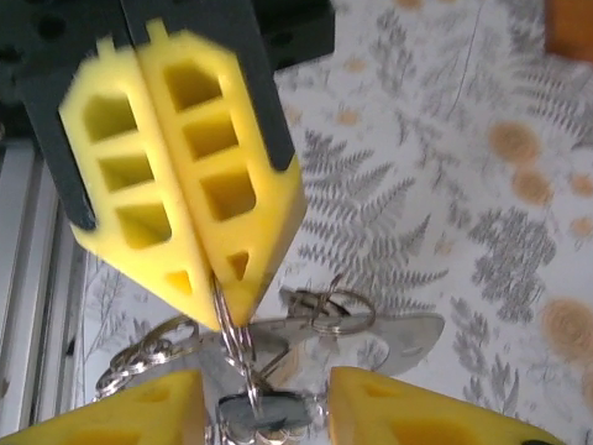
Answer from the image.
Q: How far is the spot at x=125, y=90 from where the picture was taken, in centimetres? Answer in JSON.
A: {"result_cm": 9.7}
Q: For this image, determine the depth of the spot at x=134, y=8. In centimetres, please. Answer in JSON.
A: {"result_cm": 9.6}
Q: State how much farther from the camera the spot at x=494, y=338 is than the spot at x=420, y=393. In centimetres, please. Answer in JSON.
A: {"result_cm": 23.2}
